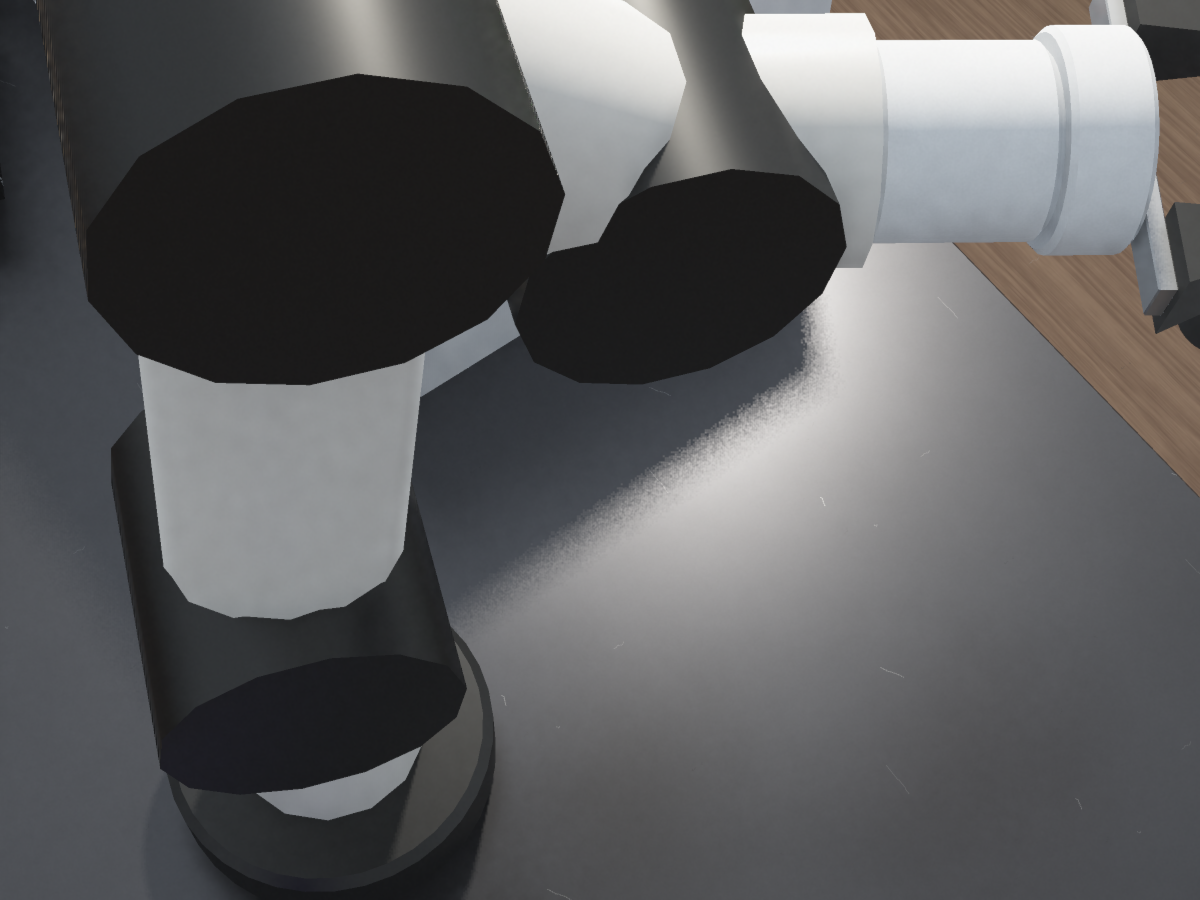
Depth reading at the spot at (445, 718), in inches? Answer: Around 23.7 in.
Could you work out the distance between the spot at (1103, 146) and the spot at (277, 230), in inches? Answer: I get 10.4 in.
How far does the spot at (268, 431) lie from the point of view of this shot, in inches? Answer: About 18.0 in from the camera.
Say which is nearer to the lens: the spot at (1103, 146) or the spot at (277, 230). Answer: The spot at (277, 230) is closer to the camera.
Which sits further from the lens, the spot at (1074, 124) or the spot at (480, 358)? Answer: That would be the spot at (480, 358).
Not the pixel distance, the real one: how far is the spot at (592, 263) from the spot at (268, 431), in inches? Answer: That's roughly 4.1 in.
